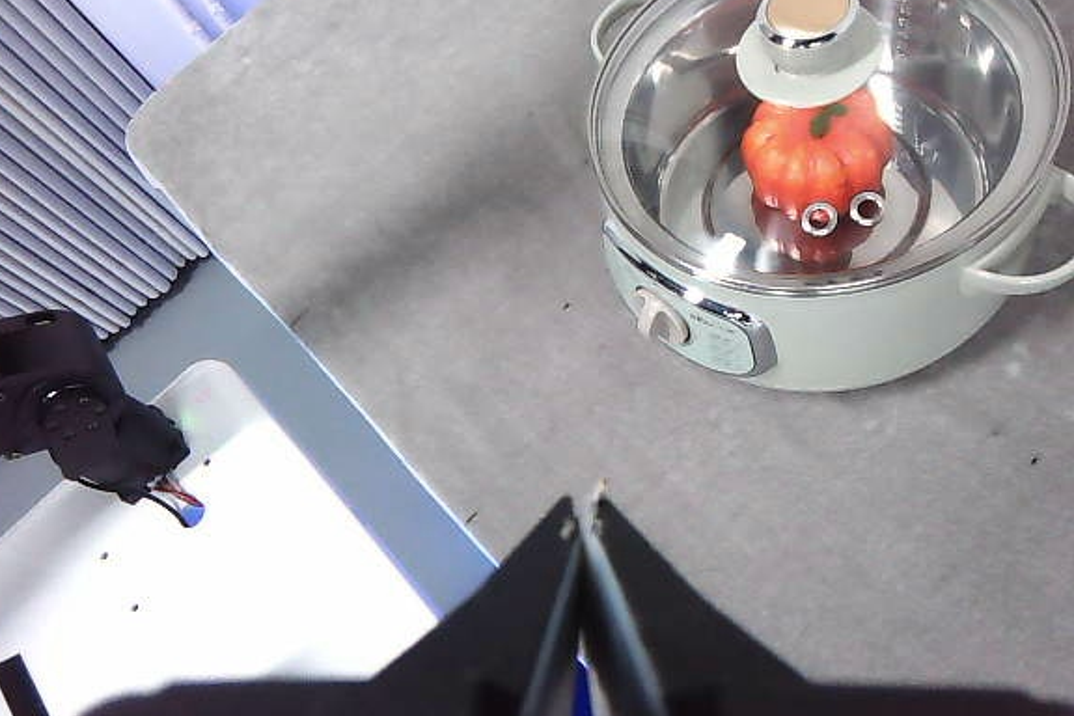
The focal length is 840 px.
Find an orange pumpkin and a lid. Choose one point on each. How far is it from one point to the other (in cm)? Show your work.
Orange pumpkin: pixel (823, 153), depth: about 46.5 cm
Lid: pixel (789, 60), depth: about 39.8 cm
Offset in the image plane: about 4.5 cm
Depth offset = 46.5 - 39.8 = 6.7 cm
Straight-line distance = sqrt(offset in the image plane^2 + depth offset^2) = sqrt(4.5^2 + 6.7^2) = 8.1 cm
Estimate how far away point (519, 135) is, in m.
0.666
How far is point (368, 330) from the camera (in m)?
0.617
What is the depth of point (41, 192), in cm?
140.8
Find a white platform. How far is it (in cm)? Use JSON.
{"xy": [276, 586], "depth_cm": 54.2}
